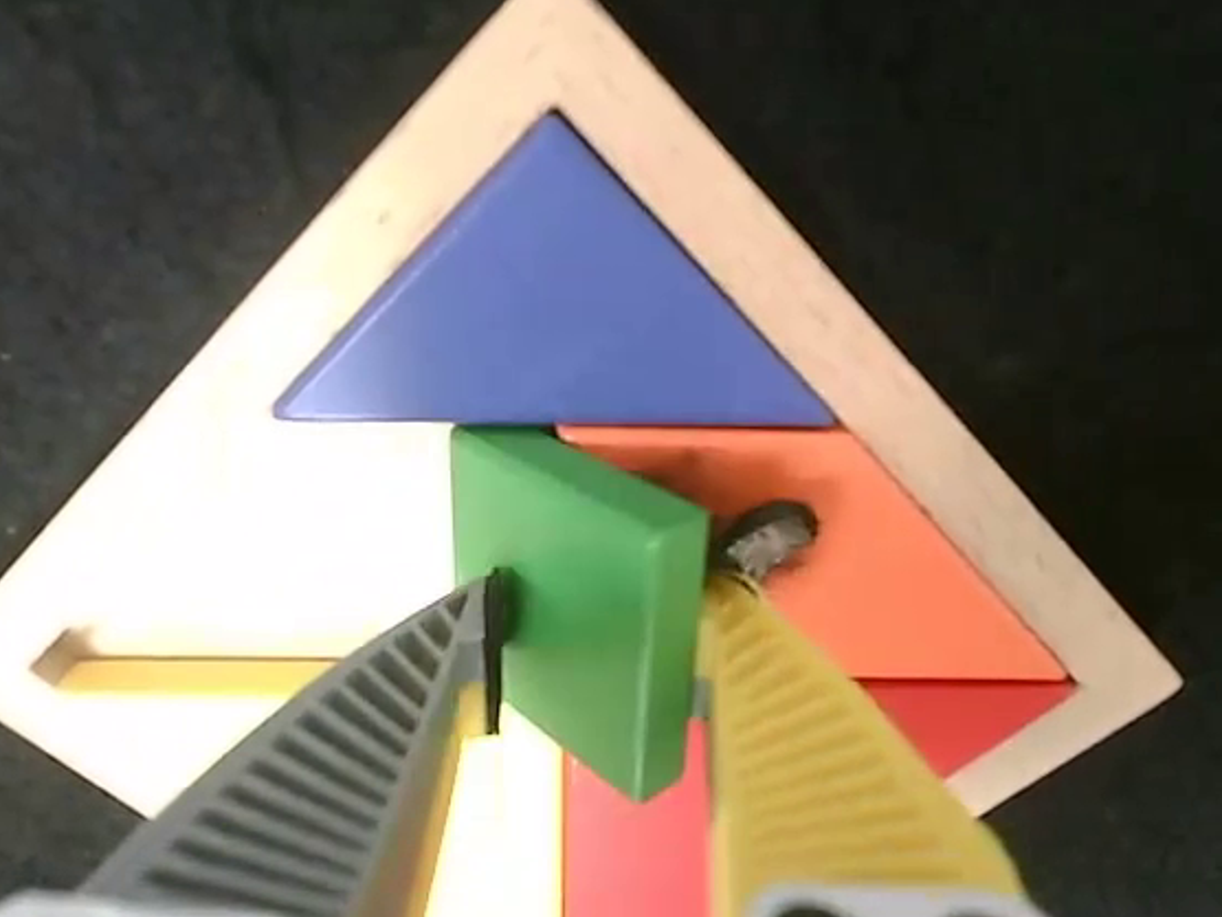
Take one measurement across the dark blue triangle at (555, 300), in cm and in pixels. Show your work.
Actual size ~ 3.5 cm
Edges: (554, 422), (559, 114)
Size in pixels = sqrt((559 - 554)**2 + (422 - 114)**2) = 308 px
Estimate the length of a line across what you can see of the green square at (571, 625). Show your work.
Actual size ~ 3.6 cm
Edges: (564, 749), (582, 452)
Size in pixels = sqrt((582 - 564)**2 + (749 - 452)**2) = 298 px
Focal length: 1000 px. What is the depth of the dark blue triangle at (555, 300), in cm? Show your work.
Depth = focal length * actual size / size in pixels = 1000 * 3.5 / 308 = 11.4 cm
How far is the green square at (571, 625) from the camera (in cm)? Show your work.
Depth = focal length * actual size / size in pixels = 1000 * 3.6 / 298 = 12.1 cm
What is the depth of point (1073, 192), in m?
0.108
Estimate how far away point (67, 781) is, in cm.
14.8
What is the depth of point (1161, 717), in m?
0.140
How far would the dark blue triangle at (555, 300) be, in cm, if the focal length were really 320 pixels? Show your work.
Depth = focal length * actual size / size in pixels = 320 * 3.5 / 308 = 3.6 cm
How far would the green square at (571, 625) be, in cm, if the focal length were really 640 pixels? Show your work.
Depth = focal length * actual size / size in pixels = 640 * 3.6 / 298 = 7.7 cm
